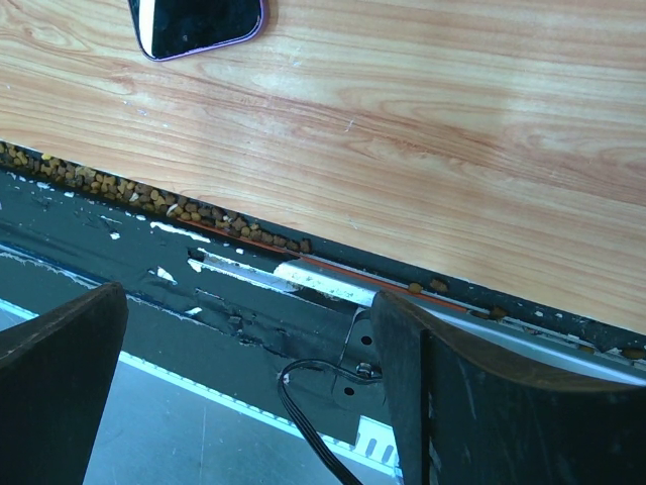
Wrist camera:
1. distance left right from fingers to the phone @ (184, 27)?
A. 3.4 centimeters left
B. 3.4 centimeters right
A
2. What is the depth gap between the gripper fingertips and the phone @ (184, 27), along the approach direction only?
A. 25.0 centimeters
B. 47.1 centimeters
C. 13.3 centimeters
C
